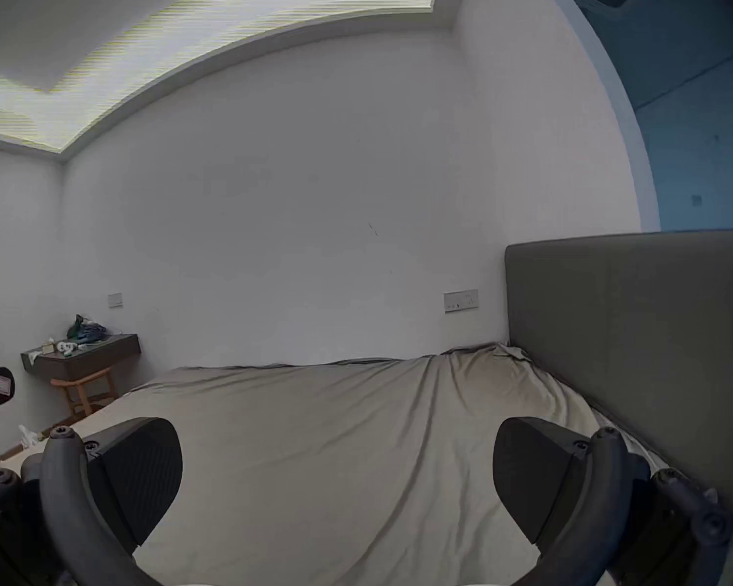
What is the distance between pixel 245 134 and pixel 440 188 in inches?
42.27

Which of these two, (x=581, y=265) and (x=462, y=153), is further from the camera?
(x=462, y=153)

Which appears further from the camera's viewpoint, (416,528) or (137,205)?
(137,205)

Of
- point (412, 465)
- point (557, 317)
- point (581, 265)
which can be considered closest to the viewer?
point (412, 465)

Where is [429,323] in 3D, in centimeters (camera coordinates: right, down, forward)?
(31.4, 14.8, 136.9)

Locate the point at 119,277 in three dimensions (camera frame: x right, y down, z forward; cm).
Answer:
(-166.3, -10.6, 139.4)

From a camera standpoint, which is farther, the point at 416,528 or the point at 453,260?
the point at 453,260

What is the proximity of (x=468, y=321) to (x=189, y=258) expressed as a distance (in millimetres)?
1553

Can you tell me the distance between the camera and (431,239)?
1.317m

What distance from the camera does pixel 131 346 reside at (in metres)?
1.374

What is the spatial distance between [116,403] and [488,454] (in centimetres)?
153.8

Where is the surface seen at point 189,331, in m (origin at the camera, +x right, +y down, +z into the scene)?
(-1.040, 0.235, 1.421)

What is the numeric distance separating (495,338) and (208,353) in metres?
1.594

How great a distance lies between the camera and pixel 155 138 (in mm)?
1273

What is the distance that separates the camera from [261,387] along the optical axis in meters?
1.151

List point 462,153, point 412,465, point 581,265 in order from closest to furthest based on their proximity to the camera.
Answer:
point 412,465, point 581,265, point 462,153

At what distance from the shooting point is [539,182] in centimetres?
93.3

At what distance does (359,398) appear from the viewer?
0.998m

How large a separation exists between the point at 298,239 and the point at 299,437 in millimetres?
918

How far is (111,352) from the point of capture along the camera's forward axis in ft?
3.897

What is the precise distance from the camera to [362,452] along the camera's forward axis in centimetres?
67.8

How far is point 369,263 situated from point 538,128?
0.962 meters

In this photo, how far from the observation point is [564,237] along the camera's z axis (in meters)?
0.849
